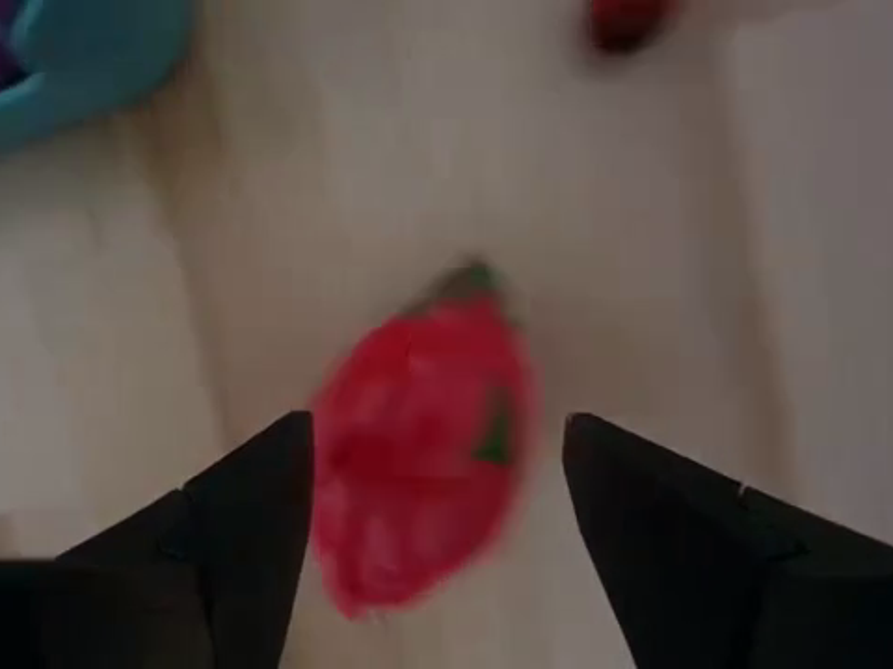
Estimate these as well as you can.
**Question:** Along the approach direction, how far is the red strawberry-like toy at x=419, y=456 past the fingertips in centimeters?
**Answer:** 0.6 cm

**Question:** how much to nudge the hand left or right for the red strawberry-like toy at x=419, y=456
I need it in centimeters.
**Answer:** left 0.4 cm

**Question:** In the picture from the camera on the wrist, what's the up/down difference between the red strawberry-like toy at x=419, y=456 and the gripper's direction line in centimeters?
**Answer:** down 0.6 cm

